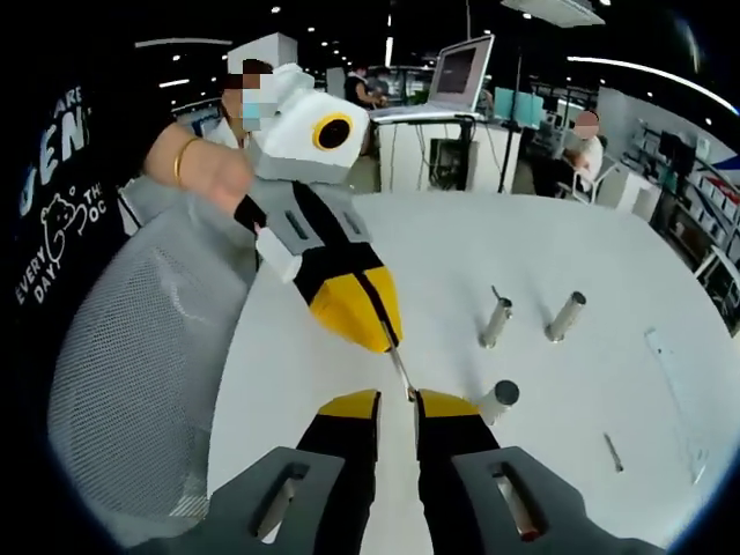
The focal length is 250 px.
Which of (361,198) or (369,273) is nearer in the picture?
(369,273)

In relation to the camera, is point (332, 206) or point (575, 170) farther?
point (575, 170)

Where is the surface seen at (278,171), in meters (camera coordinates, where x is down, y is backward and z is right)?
(-0.071, -0.134, -0.068)

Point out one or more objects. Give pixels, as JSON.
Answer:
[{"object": "thin cotter pin", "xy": [400, 365]}]

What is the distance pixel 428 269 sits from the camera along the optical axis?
319mm

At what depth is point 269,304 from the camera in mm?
283

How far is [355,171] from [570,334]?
10.328 ft

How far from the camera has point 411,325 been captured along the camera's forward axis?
0.842 ft

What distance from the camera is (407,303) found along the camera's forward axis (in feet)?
0.914

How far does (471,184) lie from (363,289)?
214.4 cm

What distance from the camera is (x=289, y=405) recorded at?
0.193 m

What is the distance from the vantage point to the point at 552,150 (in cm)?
272.3

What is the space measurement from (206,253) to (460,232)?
382 mm

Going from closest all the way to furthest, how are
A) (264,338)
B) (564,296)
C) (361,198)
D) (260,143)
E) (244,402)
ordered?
(260,143), (244,402), (264,338), (564,296), (361,198)

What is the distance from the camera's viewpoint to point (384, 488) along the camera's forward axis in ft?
0.458

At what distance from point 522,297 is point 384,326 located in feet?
0.749

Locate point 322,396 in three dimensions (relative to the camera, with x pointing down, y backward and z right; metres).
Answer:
(0.102, -0.201, -0.056)

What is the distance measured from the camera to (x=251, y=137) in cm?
12.2
